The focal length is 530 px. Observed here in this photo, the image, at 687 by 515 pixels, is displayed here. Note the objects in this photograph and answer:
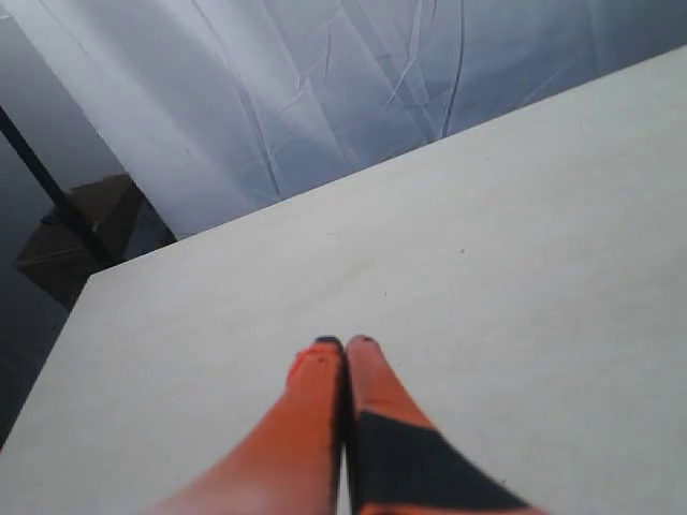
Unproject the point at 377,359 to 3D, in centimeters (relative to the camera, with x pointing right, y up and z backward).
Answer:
(0.7, -2.4, -10.2)

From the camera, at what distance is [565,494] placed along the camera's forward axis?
304 mm

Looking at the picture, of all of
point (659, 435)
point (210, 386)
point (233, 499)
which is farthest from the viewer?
point (210, 386)

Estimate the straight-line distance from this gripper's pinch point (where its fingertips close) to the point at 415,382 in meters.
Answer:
0.300

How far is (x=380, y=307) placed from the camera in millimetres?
482

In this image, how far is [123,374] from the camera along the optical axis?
54.4 cm

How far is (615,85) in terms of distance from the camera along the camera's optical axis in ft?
2.106

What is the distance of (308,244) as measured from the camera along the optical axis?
2.002 feet

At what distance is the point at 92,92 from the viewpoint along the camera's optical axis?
28.71 inches

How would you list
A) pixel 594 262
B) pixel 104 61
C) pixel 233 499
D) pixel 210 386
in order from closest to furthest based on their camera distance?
pixel 233 499 → pixel 594 262 → pixel 210 386 → pixel 104 61

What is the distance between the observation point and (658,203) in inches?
18.12

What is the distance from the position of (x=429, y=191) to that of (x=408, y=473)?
0.550 metres

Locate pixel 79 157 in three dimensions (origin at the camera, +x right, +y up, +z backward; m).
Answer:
(-0.465, 0.136, -0.947)

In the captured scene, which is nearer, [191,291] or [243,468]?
[243,468]

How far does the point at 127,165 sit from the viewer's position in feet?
2.589

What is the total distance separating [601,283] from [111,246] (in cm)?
74.2

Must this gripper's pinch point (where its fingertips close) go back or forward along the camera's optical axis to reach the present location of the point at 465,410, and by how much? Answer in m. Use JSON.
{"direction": "forward", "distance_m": 0.249}

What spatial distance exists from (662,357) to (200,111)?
643 millimetres

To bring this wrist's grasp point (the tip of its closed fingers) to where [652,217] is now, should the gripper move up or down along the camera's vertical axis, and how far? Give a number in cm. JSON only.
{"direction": "up", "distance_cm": 4.6}

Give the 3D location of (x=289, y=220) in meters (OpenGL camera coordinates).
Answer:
(-0.066, 0.017, -0.668)

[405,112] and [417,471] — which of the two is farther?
[405,112]

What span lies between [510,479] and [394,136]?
59.3 centimetres

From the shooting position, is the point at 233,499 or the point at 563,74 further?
the point at 563,74

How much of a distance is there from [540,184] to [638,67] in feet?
0.829

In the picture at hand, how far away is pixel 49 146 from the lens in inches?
36.38

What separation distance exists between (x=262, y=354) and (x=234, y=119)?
1.359ft

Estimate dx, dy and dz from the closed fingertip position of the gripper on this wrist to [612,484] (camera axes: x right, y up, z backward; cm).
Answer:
(15.0, -10.9, -17.9)
